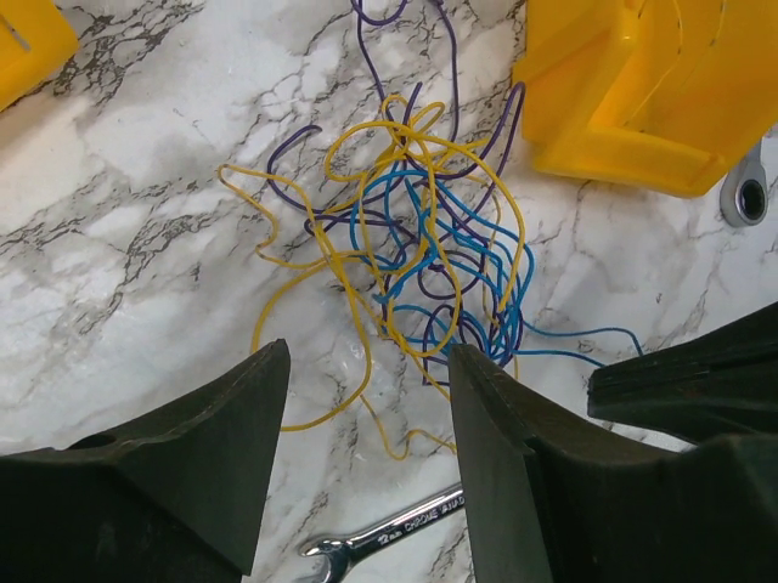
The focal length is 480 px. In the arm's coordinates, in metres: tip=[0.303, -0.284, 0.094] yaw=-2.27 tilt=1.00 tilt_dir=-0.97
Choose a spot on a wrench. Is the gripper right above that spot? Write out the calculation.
Wrench: at (342, 552)
Where the gripper would land: (314, 349)
Offset right in the image ≈ 0.014 m
Offset up in the image ≈ -0.094 m
Image right, in the arm's axes = (cos(yaw), sin(yaw)) = (cos(-2.27), sin(-2.27)) = (-0.644, -0.765)
Image up, in the arm's axes = (-sin(yaw), cos(yaw)) = (0.765, -0.644)
Move = offset right × image right + offset up × image up = 0.014 × (-0.644, -0.765) + (-0.094) × (0.765, -0.644) = (-0.081, 0.050) m
New position = tip + move = (0.303, -0.284) + (-0.081, 0.050) = (0.222, -0.234) m
Length of the move = √((-0.081)² + 0.050²) = 0.095 m
Lined up (within 0.02 m)? 0.095 ≥ 0.02, so no
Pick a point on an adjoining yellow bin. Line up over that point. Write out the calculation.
Adjoining yellow bin: at (652, 94)
Where the gripper would land: (314, 349)
Offset right in the image ≈ 0.205 m
Offset up in the image ≈ 0.154 m
Image right, in the arm's axes = (cos(yaw), sin(yaw)) = (cos(-2.27), sin(-2.27)) = (-0.644, -0.765)
Image up, in the arm's axes = (-sin(yaw), cos(yaw)) = (0.765, -0.644)
Move = offset right × image right + offset up × image up = 0.205 × (-0.644, -0.765) + 0.154 × (0.765, -0.644) = (-0.014, -0.256) m
New position = tip + move = (0.303, -0.284) + (-0.014, -0.256) = (0.289, -0.540) m
Length of the move = √((-0.014)² + (-0.256)²) = 0.256 m
Lined up already (within 0.02 m)? 0.256 ≥ 0.02, so no
